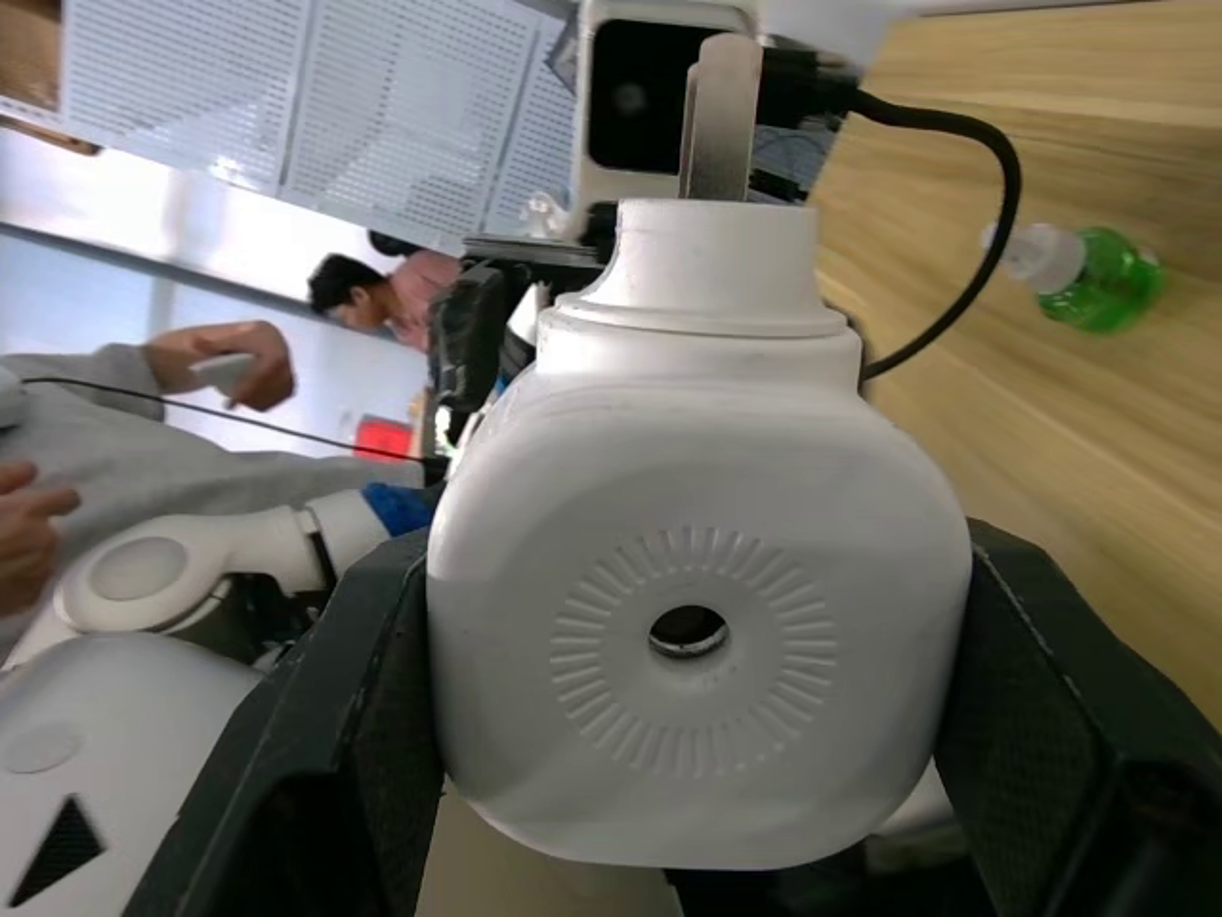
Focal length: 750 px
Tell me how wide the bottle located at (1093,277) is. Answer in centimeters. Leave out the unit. 4.3
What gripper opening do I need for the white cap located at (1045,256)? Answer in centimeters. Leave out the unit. 3.3
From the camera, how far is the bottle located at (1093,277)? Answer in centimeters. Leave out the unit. 32.8
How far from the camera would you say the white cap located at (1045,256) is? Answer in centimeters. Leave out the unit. 32.4
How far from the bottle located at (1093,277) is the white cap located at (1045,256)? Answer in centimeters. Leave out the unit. 2.6
